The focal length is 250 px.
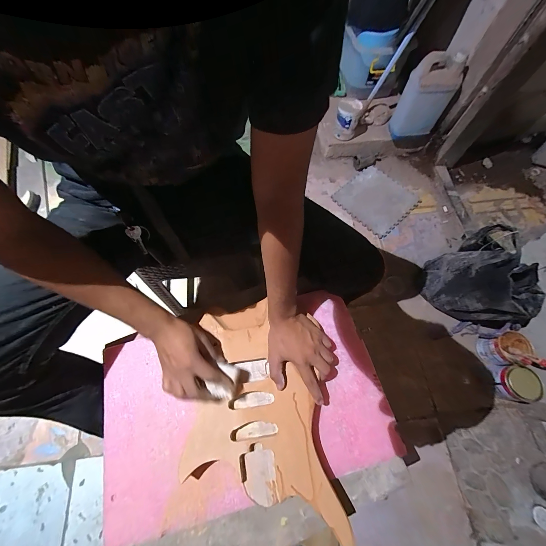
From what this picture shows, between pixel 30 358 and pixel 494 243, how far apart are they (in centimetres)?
111.8

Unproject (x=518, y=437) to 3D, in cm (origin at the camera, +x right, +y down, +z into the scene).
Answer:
(78.8, 52.7, 78.9)

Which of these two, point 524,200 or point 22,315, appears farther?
point 524,200

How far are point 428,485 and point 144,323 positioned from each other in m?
0.962

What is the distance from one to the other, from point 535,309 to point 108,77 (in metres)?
1.059

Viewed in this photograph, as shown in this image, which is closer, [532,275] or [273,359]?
[273,359]

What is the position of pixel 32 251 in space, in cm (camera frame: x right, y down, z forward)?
(-31.7, -2.8, 32.4)

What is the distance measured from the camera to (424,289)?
0.962 metres

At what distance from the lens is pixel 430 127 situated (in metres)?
1.079

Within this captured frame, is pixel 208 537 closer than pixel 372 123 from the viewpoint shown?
Yes

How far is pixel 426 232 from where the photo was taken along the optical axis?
41.49 inches

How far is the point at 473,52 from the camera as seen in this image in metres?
0.900

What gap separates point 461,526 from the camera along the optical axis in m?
0.713

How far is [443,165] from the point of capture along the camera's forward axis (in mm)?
1164

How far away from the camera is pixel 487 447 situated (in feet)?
2.556

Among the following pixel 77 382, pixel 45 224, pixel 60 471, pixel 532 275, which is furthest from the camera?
pixel 60 471

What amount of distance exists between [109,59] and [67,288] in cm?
29.3

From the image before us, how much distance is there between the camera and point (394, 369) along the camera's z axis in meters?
0.898

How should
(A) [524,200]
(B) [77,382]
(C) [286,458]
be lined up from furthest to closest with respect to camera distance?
1. (A) [524,200]
2. (B) [77,382]
3. (C) [286,458]

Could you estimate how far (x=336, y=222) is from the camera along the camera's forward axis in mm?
470

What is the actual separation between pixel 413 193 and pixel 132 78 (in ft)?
4.014

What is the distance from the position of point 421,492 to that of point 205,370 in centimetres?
83.8

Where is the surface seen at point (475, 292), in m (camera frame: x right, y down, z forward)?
(0.643, 0.061, 0.779)
